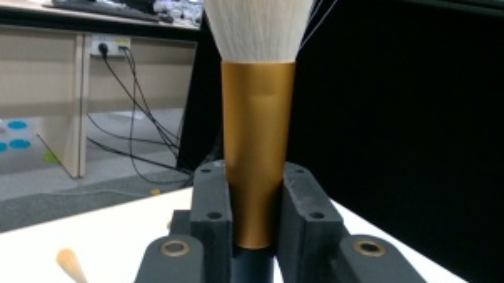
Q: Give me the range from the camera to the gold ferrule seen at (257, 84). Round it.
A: 8 cm
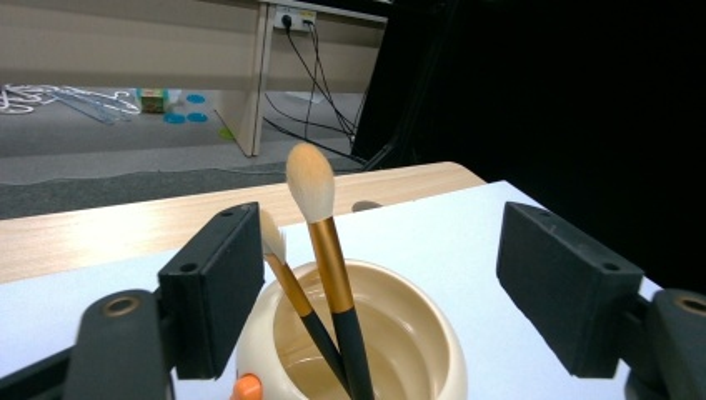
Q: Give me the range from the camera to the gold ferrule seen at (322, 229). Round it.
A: 17 cm
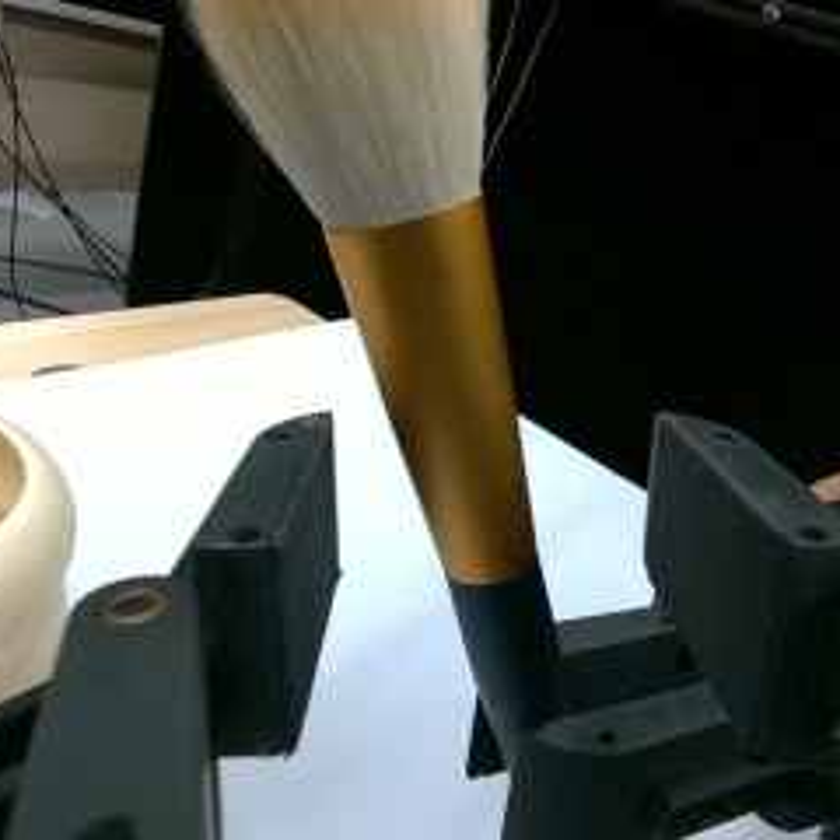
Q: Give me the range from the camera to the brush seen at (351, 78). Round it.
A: 6 cm
